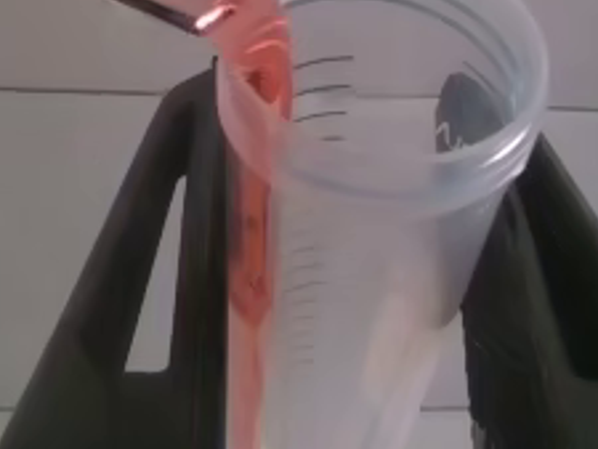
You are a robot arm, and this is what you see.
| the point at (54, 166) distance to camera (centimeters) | 107.0 |
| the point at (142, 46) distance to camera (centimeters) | 110.9 |
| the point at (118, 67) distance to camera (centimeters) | 110.6 |
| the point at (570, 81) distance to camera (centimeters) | 115.9 |
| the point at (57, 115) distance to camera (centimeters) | 108.5 |
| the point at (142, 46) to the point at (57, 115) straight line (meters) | 0.142 |
